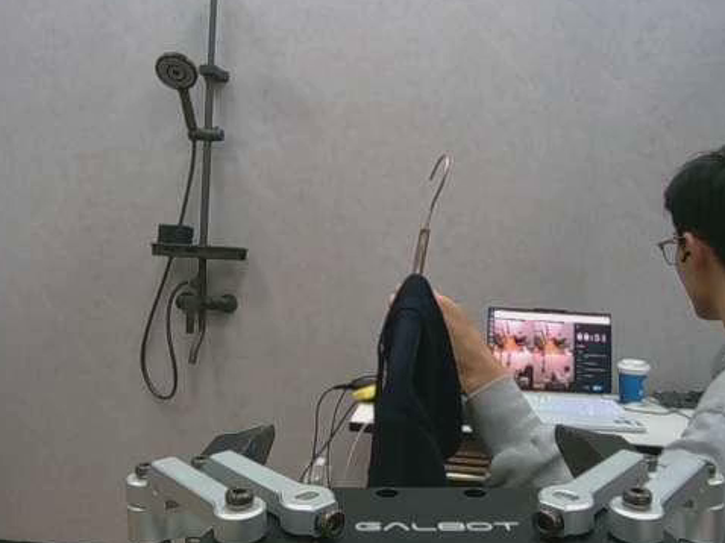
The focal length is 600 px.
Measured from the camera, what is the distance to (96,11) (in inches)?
77.10

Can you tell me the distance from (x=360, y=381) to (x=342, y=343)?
10.72 inches

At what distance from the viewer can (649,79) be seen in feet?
5.605

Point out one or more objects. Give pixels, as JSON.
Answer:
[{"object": "garment", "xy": [413, 389]}]

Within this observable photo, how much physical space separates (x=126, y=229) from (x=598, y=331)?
58.18 inches

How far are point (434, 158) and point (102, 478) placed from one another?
59.31 inches

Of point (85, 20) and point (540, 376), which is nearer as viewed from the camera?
point (540, 376)

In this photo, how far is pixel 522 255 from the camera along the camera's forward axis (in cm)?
177.5

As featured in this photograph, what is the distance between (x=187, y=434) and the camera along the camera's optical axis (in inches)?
76.45

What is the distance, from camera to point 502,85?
1.772 m

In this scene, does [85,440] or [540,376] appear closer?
[540,376]

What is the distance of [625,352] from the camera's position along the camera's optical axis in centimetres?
173.9

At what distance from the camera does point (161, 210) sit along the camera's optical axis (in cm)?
193.7

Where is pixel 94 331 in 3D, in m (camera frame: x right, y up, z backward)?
(-0.875, -0.199, -1.981)

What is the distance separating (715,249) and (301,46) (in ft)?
4.696

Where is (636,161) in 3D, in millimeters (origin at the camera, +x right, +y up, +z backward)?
(801, 321, -1719)

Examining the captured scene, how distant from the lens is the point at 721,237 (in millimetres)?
760

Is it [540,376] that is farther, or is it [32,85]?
[32,85]
